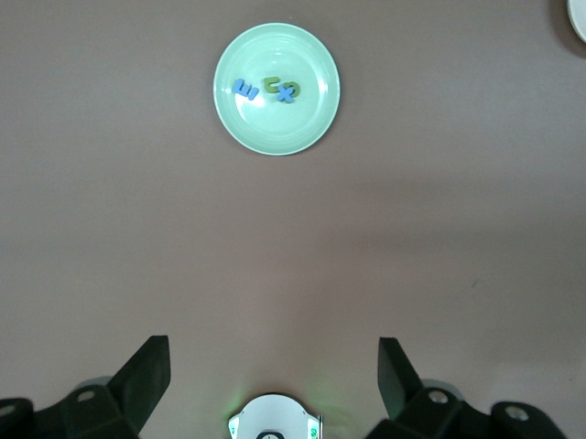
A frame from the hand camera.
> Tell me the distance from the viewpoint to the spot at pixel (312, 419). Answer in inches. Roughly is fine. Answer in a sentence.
Looking through the camera, the spot at pixel (312, 419) is about 29 in away.
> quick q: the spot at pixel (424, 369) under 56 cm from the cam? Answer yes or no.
no
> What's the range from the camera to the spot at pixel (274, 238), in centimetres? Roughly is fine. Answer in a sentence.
Looking through the camera, the spot at pixel (274, 238) is about 65 cm away.
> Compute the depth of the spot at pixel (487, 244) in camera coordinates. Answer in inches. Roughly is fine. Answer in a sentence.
The camera sees the spot at pixel (487, 244) at a depth of 26 in.
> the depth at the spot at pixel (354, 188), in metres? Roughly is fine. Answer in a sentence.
The range from the camera to the spot at pixel (354, 188) is 0.62 m.
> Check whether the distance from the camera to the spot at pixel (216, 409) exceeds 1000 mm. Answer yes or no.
no
